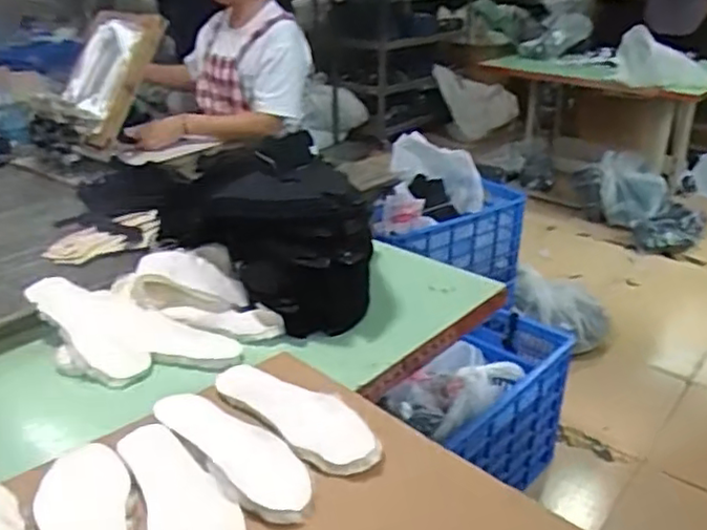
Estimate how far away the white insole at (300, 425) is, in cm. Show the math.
Edges: (234, 366), (371, 469)
Actual span ≈ 22.9 cm
Span in pixels = √((371 − 234)² + (469 − 366)²) = 171 px
Focal length ≈ 680 px
Distance from the camera = focal length × actual span ÷ span in pixels = 680 × 22.9 ÷ 171 = 91.1 cm
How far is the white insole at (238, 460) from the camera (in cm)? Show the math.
Edges: (173, 395), (301, 521)
Actual span ≈ 22.3 cm
Span in pixels = √((301 − 173)² + (521 − 395)²) = 180 px
Distance from the camera = focal length × actual span ÷ span in pixels = 680 × 22.3 ÷ 180 = 84.2 cm
